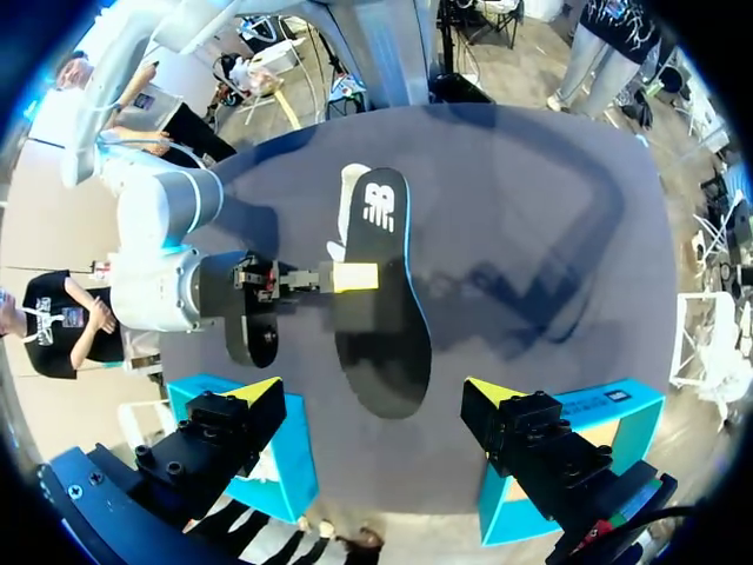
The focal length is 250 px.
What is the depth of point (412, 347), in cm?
21.7
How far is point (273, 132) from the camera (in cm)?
147.3
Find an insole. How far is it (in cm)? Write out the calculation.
Position in the image: (382, 296)
Opposite edges: (333, 301), (412, 289)
Span in pixels = √((412 − 333)² + (301 − 289)²) = 80 px
Real span ≈ 7.3 cm
Depth = focal length × real span ÷ span in pixels = 250 × 7.3 ÷ 80 = 22.8 cm
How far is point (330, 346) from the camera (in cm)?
48.2
